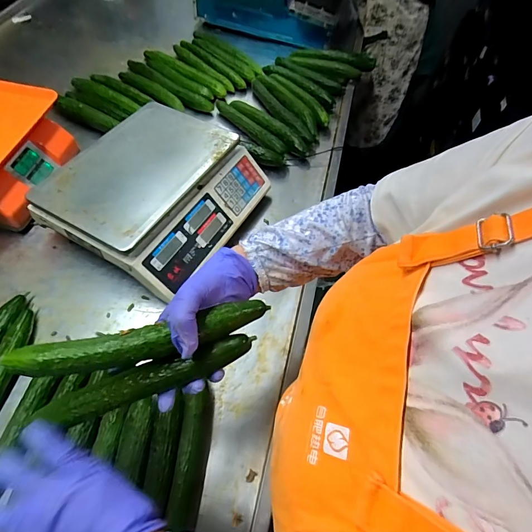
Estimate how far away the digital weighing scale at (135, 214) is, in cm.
65.4
